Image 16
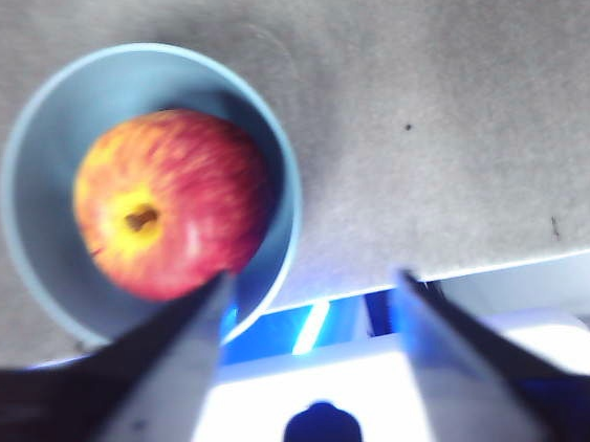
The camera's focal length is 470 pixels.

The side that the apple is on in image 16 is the left.
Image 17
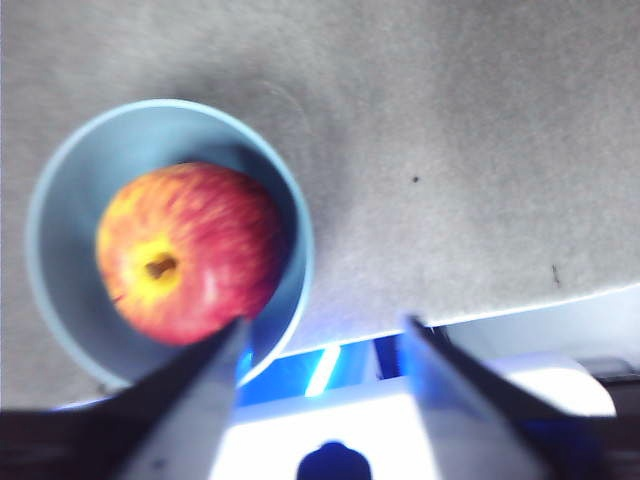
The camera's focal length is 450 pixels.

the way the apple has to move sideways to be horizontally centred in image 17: right.
